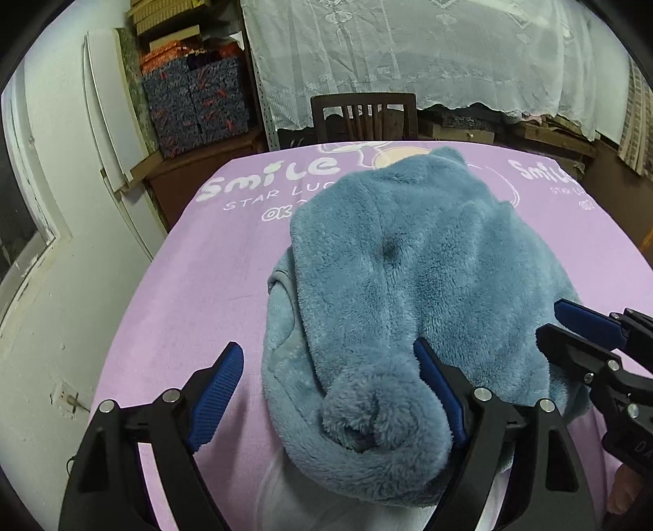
Query: Work out how far the spot at column 182, row 294 is from the camera's viewpoint. Answer in millimeters. Format: JSON
Result: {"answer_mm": 215}
Query: Say whether the spot at column 486, row 131 is located less than 2000 millimetres from the camera that shot this. Format: JSON
Result: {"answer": true}
Query: Find the distance between the spot at column 405, row 275 and the camera. Answer in millimeters. Format: JSON
Result: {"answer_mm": 126}
Query: Tell me how far into the scene the spot at column 373, row 411 sits, measured from the camera. Answer in millimeters. Format: JSON
Result: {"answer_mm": 72}
